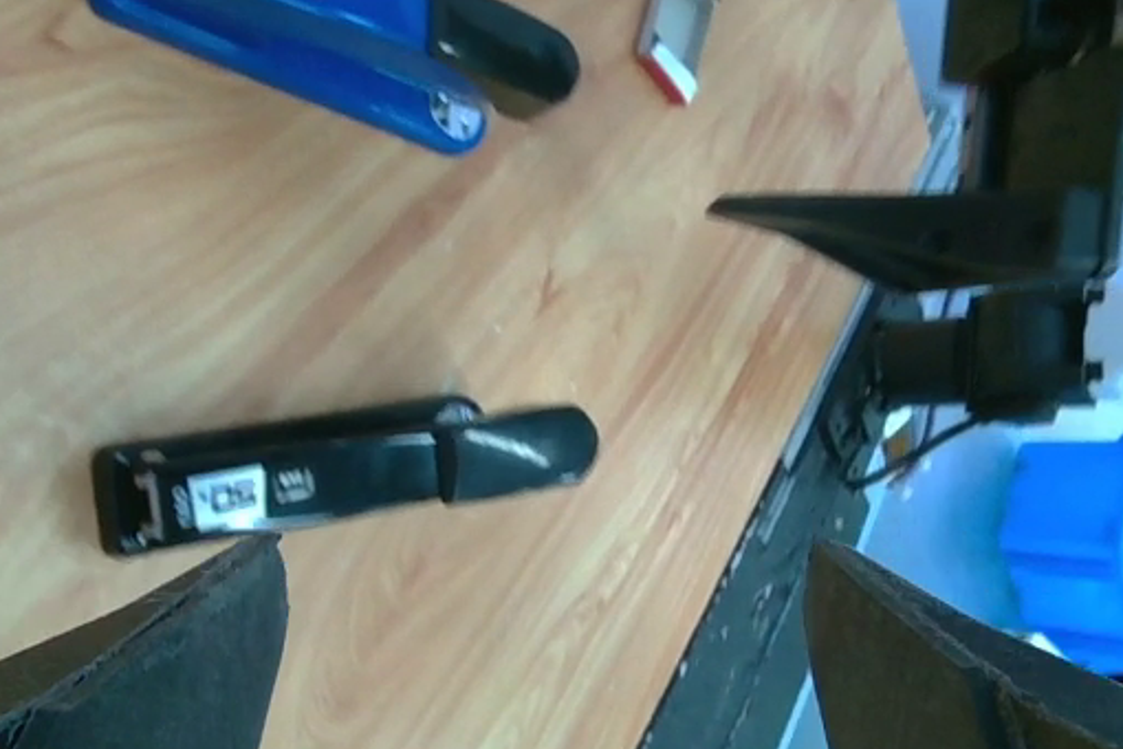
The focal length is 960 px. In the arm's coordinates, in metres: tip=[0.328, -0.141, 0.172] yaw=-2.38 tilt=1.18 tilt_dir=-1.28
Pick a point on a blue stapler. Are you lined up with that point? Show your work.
Blue stapler: pixel (401, 51)
Spot straight below the gripper: (109, 537)
Gap right in the picture: about 0.066 m
Gap up in the picture: about 0.148 m
Picture right, in the arm's axes = (cos(yaw), sin(yaw)) = (cos(-2.38), sin(-2.38)) = (-0.724, -0.690)
Picture up, in the arm's axes = (-sin(yaw), cos(yaw)) = (0.690, -0.724)
Move = gap right * picture right + gap up * picture up = 0.066 * (-0.724, -0.690) + 0.148 * (0.690, -0.724) = (0.054, -0.153) m
New position = tip + move = (0.328, -0.141) + (0.054, -0.153) = (0.382, -0.294) m
Distance to move = sqrt(0.054^2 + (-0.153)^2) = 0.162 m
Lined up (within 0.02 m)? 0.162 >= 0.02, so no
